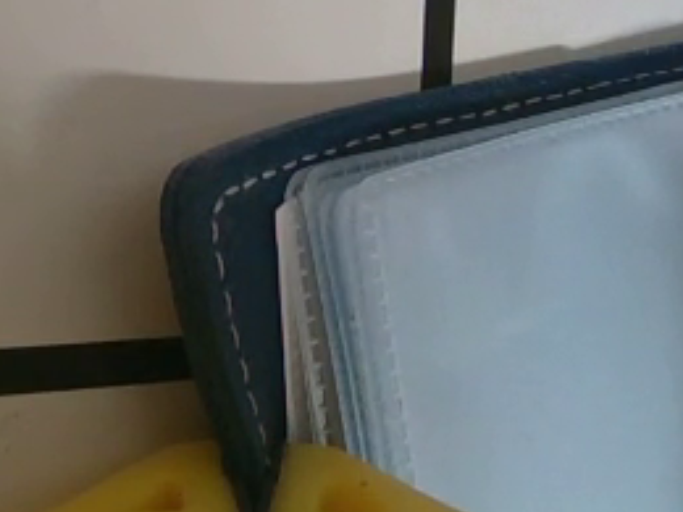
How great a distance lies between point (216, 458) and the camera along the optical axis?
0.295 ft

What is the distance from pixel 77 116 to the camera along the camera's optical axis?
86mm

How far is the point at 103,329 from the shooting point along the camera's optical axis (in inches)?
3.55

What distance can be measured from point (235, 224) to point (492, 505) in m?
0.041

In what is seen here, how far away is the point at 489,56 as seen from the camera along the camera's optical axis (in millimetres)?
110

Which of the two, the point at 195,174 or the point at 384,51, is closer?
the point at 195,174

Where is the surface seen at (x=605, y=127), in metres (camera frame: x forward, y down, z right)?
(0.110, -0.014, 0.027)

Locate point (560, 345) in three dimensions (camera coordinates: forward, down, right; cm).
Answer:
(10.8, 0.9, 2.2)

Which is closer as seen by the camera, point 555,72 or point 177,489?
point 177,489

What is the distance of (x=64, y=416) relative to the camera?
8.9 cm

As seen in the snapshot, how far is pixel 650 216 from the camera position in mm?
114

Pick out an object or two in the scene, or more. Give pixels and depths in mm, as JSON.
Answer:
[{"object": "card holder", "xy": [508, 329], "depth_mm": 104}]

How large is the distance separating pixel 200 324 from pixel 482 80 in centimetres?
4.2

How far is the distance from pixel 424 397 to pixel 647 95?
0.137 feet

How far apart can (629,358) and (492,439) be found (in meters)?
0.020

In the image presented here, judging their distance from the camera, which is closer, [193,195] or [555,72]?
[193,195]

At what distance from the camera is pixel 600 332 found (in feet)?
0.364

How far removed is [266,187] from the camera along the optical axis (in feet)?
0.281
